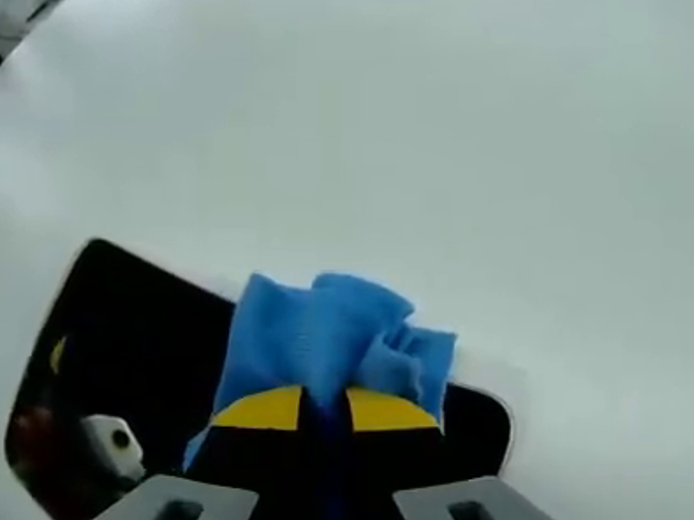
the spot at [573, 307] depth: 13.8 cm
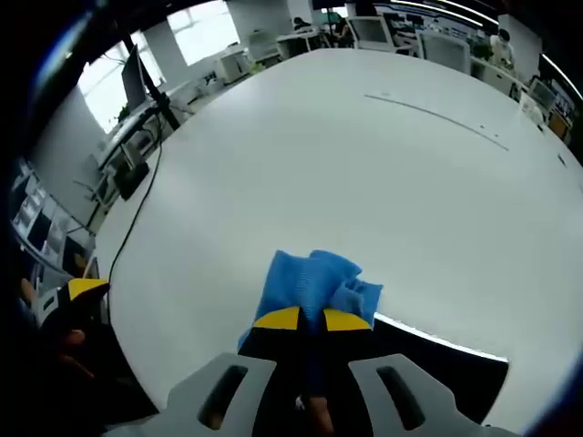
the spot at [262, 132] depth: 27.2 cm
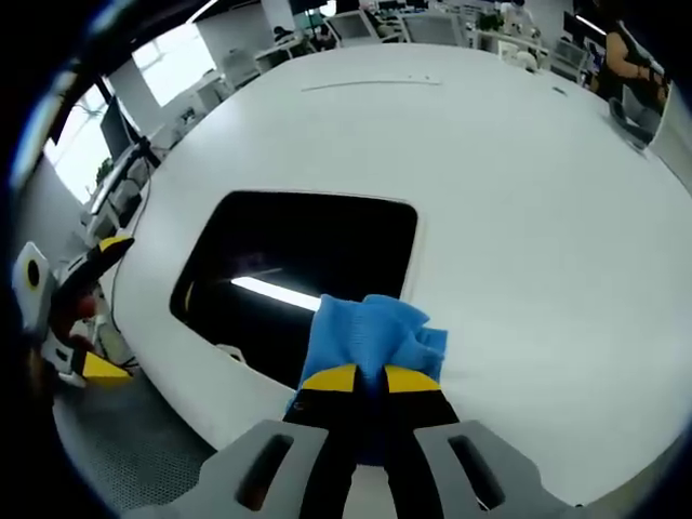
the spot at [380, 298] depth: 12.6 cm
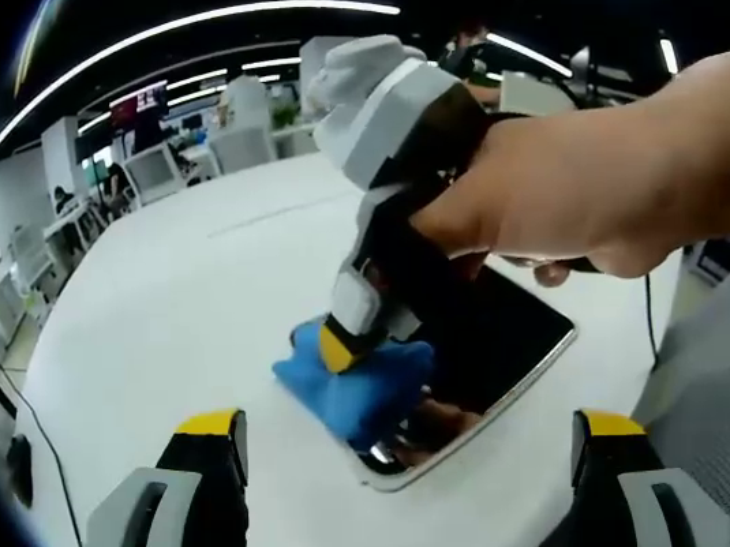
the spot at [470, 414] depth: 16.9 cm
